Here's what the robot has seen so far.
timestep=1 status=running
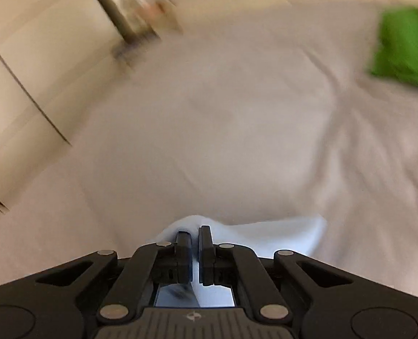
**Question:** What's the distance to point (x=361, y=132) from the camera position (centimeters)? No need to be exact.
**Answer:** around 33 cm

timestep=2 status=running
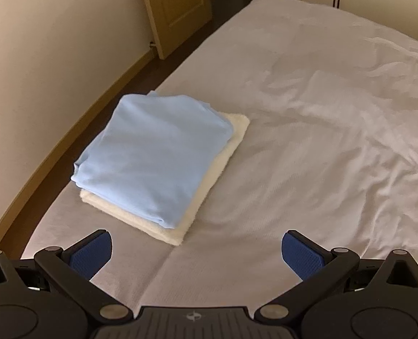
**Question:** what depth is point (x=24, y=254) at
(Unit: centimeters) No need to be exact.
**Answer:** around 44 cm

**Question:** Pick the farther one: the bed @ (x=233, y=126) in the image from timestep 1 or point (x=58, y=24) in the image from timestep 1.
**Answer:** point (x=58, y=24) in the image from timestep 1

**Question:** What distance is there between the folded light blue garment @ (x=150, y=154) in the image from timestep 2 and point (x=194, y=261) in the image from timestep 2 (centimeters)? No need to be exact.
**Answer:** around 20 cm

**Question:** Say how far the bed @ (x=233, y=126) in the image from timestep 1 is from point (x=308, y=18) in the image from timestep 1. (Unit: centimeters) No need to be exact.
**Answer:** around 38 cm

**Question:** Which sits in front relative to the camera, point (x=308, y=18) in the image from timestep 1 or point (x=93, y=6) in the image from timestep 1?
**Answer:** point (x=308, y=18) in the image from timestep 1

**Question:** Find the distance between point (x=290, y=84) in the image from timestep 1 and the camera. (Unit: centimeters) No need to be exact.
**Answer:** around 47 cm

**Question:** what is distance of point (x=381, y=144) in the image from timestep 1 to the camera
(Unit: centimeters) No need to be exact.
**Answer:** around 29 cm

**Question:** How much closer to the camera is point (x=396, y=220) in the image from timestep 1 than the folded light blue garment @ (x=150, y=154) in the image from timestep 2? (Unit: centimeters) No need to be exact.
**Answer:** 21 cm

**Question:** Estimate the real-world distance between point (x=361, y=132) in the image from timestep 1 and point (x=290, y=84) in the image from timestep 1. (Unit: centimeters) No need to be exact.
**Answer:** around 19 cm

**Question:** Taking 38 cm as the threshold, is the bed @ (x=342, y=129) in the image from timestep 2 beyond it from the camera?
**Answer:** yes

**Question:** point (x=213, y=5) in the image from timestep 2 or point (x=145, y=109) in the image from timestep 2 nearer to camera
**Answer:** point (x=145, y=109) in the image from timestep 2

